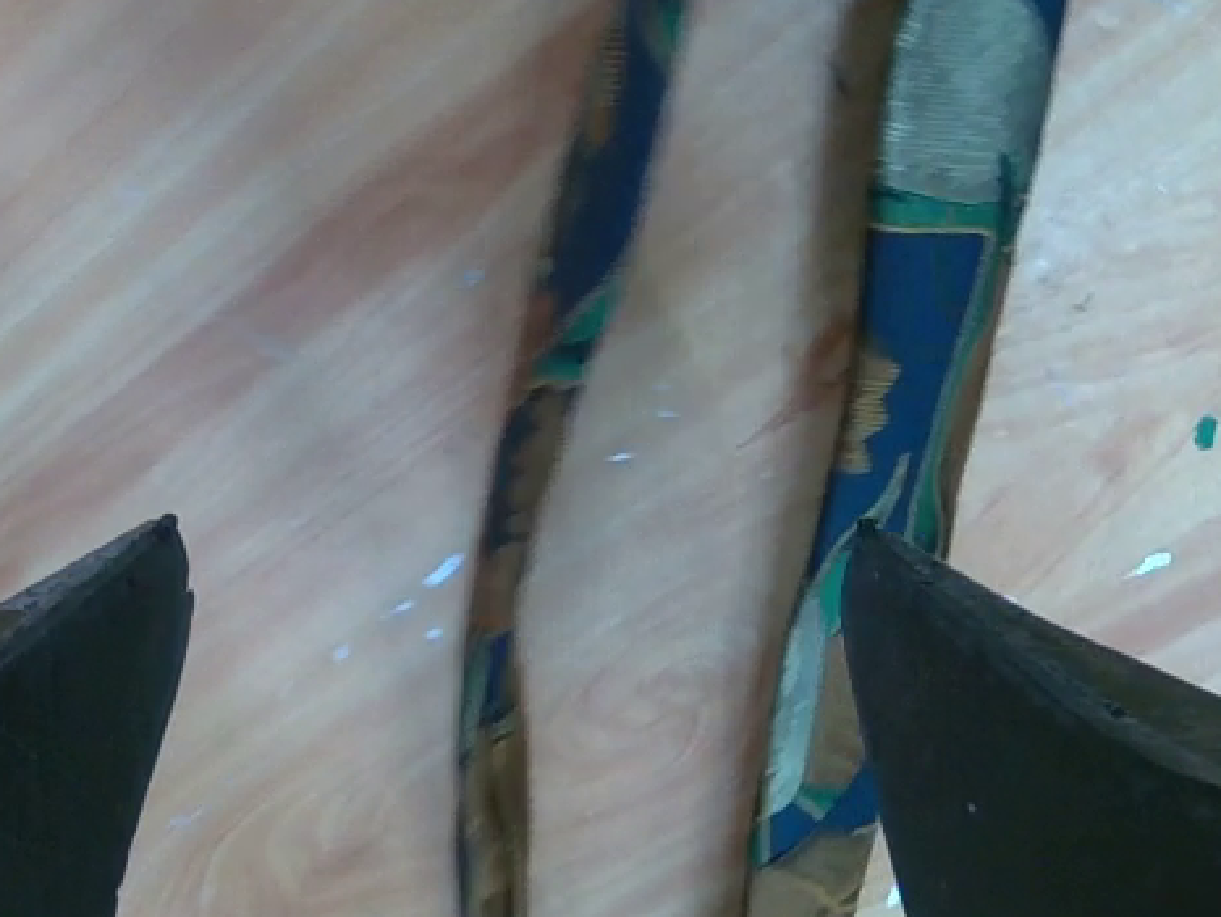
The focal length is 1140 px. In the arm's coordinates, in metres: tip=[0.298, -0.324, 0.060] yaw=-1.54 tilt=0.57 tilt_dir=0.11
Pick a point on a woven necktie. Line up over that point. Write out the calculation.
Woven necktie: pixel (981, 27)
Spot straight below the gripper: (531, 433)
Offset right in the picture ≈ 0.063 m
Offset up in the picture ≈ 0.066 m
Picture right, in the arm's axes = (cos(yaw), sin(yaw)) = (cos(-1.54), sin(-1.54)) = (0.031, -1.000)
Picture up, in the arm's axes = (-sin(yaw), cos(yaw)) = (1.000, 0.031)
Move = offset right × picture right + offset up × picture up = 0.063 × (0.031, -1.000) + 0.066 × (1.000, 0.031) = (0.068, -0.061) m
New position = tip + move = (0.298, -0.324) + (0.068, -0.061) = (0.366, -0.385) m
Distance to move = √(0.068² + (-0.061)²) = 0.091 m
Lined up to begin with (within 0.02 m)? 0.091 ≥ 0.02, so no
